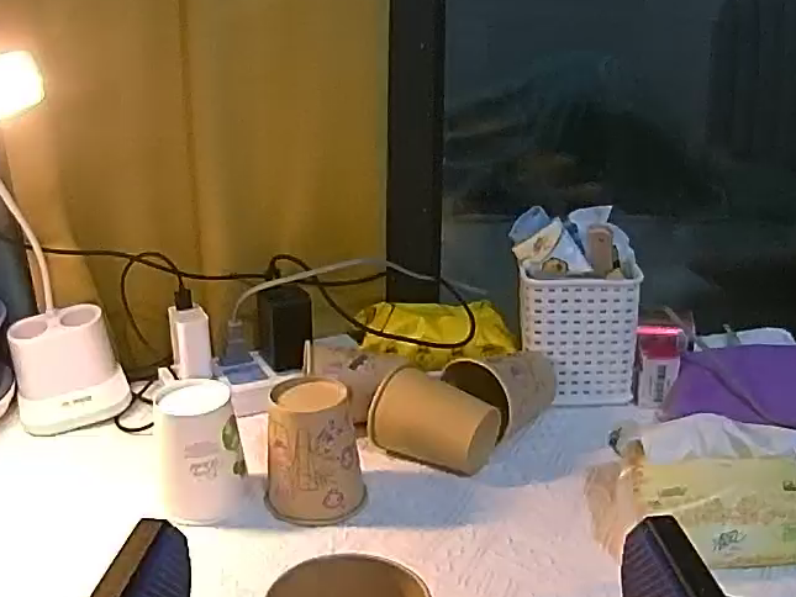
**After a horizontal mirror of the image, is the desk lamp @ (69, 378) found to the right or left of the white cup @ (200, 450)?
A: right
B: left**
A

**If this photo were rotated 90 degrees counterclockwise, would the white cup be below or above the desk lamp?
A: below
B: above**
B

